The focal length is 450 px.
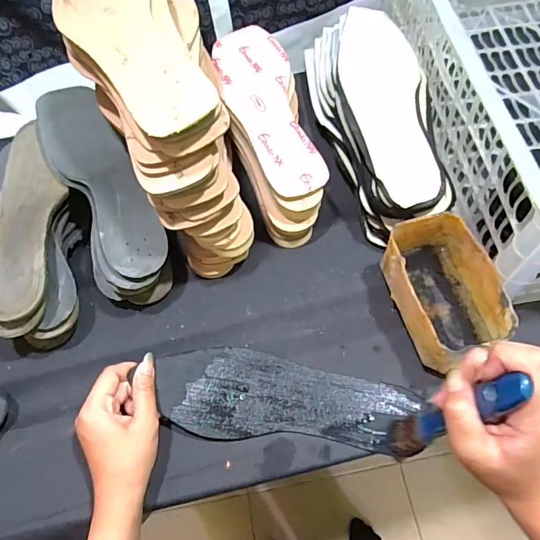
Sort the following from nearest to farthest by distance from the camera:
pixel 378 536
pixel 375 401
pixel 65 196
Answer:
pixel 375 401 < pixel 65 196 < pixel 378 536

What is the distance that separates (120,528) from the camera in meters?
0.328

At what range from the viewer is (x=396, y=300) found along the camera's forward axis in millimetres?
415

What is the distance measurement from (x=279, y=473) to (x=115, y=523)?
131 millimetres

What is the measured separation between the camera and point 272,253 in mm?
470

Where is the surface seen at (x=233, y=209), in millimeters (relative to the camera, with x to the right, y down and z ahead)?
(-33, -55, 404)

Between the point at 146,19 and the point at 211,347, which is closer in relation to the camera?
the point at 146,19

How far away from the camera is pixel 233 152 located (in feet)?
1.727

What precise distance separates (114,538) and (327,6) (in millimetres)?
739

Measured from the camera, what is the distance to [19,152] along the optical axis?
48.4 cm

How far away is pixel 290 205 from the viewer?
1.408 feet

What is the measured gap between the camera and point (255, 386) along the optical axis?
1.329 feet

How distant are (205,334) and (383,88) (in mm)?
315

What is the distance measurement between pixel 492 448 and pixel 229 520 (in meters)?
1.064

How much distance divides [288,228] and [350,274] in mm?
79

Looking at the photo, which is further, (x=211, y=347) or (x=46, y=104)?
(x=46, y=104)

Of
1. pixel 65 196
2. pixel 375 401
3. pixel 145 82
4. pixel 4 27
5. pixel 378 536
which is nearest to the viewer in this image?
pixel 145 82

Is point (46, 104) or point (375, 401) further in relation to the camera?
point (46, 104)

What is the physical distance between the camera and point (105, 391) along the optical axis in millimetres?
362

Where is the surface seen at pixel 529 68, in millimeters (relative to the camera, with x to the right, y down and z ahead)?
(324, -251, 558)

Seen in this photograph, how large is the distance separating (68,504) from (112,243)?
0.753 ft

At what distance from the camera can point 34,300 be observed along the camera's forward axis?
0.387 m

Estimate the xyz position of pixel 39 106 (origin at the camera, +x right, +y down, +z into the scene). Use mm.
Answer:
(-246, -174, 477)
